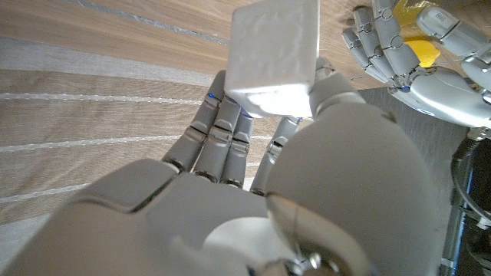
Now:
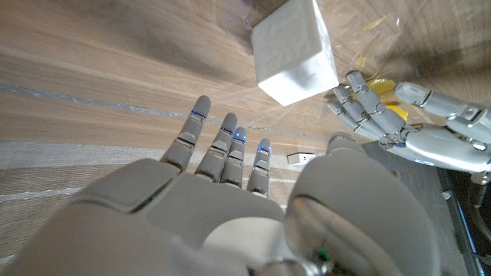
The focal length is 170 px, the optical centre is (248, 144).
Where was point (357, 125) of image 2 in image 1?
[368, 63]
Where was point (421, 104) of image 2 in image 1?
[441, 38]
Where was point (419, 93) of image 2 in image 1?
[444, 23]
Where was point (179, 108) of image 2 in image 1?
[183, 22]
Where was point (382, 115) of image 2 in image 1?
[395, 51]
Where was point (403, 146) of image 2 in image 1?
[407, 90]
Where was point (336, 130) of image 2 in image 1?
[354, 67]
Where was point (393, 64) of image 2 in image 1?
out of view
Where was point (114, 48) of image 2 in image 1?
out of view
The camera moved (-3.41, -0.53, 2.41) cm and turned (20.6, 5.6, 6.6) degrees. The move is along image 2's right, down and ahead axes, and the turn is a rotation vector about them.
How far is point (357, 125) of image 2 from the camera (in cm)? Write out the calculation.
Match in image 1: (368, 63)
Lens distortion: small, but non-square pixels can throw off triangulation
Estimated depth ~ 28.1 cm
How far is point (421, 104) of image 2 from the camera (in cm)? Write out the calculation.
Match in image 1: (441, 38)
Lens distortion: small, but non-square pixels can throw off triangulation
Estimated depth ~ 21.1 cm
